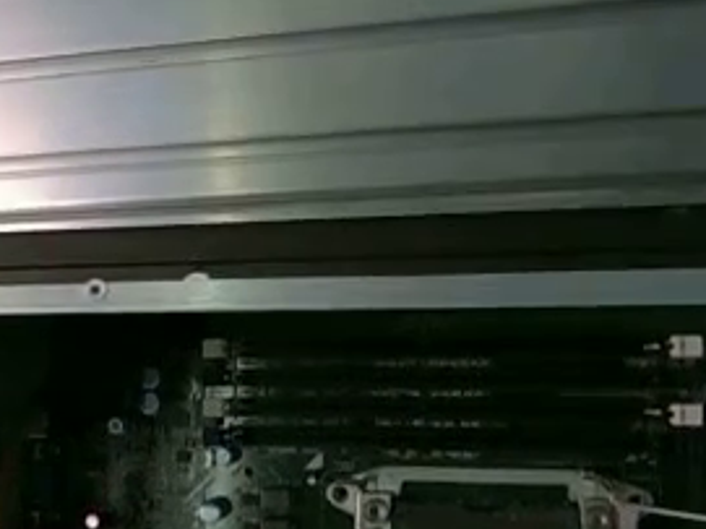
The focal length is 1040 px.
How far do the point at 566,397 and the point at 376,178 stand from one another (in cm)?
9.3

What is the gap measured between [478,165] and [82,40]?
149 mm

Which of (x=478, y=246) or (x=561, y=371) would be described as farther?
(x=561, y=371)

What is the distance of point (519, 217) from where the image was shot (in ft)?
0.628

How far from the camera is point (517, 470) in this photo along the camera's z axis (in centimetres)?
31.7

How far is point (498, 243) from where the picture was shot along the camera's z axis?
0.191 meters

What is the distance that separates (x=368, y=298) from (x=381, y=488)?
0.142 metres

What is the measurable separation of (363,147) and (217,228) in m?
0.161

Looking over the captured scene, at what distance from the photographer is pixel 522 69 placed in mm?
349

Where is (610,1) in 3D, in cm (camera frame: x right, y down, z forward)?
(7.9, -8.2, 34.8)

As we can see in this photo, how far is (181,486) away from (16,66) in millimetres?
168

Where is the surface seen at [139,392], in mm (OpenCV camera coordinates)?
(-70, 42, 331)

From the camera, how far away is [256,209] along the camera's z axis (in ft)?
1.166

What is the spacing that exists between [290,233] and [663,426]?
160mm

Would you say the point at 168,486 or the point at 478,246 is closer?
the point at 478,246

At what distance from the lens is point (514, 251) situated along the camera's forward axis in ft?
0.627

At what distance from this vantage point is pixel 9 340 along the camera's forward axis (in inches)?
10.21

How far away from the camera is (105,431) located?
333 mm

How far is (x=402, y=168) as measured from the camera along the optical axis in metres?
0.351

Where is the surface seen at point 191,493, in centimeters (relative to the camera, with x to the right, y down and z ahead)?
(-5.2, 7.4, 32.8)

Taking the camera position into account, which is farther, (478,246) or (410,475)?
(410,475)
